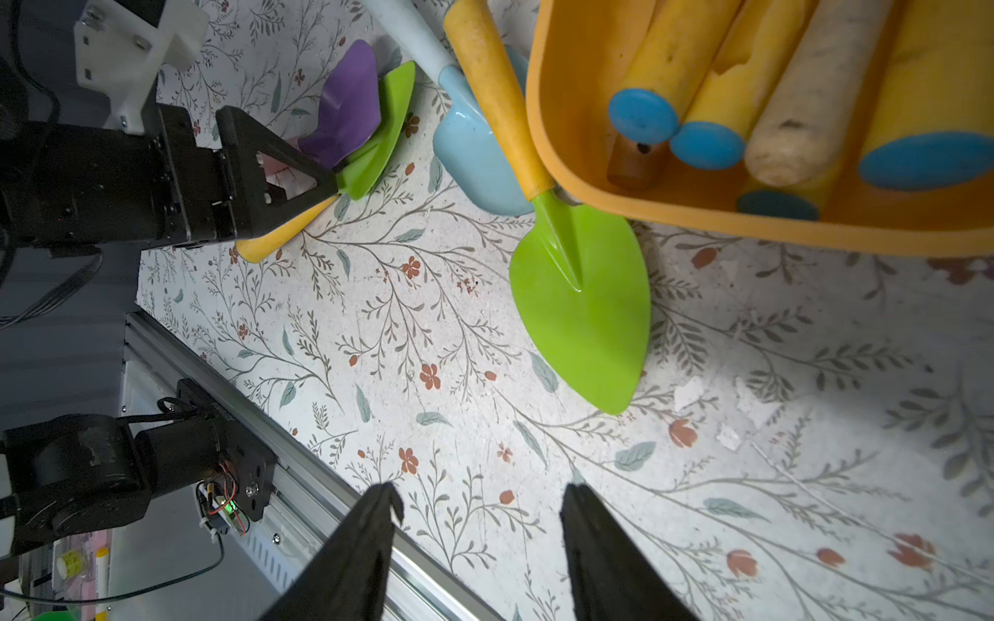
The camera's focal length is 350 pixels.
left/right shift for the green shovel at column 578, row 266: right: 2 inches
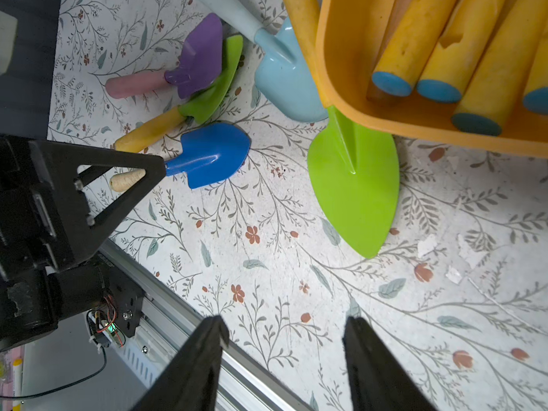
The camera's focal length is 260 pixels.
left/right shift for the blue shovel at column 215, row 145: left: 3 inches
